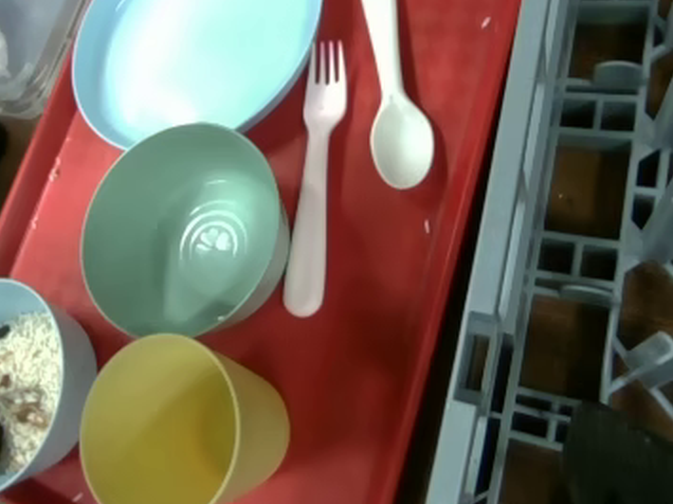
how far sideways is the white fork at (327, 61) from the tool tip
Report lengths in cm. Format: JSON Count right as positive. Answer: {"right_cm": 3.0}
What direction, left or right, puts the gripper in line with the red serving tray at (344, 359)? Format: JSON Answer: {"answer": "right"}
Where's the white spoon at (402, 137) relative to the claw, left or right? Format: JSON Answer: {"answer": "right"}
